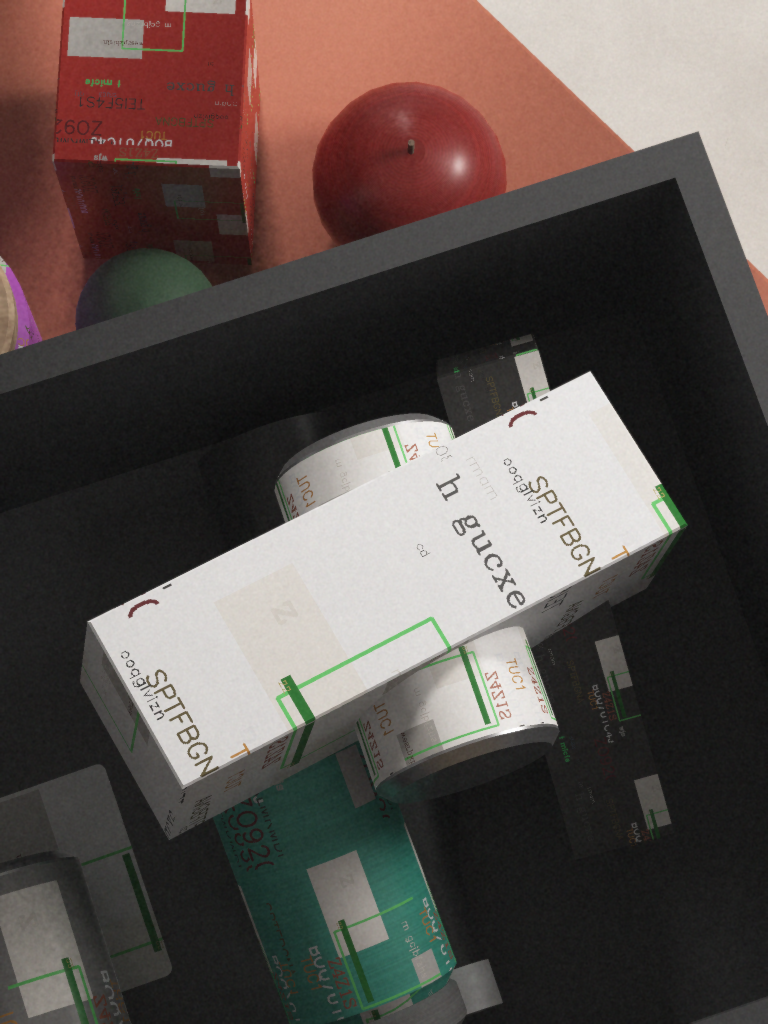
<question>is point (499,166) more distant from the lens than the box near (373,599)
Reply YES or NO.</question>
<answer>YES</answer>
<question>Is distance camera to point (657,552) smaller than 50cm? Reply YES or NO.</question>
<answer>NO</answer>
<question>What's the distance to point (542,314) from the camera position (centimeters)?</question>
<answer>114.0cm</answer>
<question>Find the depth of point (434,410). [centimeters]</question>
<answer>117.0cm</answer>
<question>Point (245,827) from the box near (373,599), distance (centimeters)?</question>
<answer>10.7cm</answer>
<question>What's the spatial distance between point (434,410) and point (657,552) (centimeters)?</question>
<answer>17.8cm</answer>
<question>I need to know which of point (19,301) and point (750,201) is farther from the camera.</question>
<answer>point (750,201)</answer>
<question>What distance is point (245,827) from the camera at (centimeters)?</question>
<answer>103.1cm</answer>
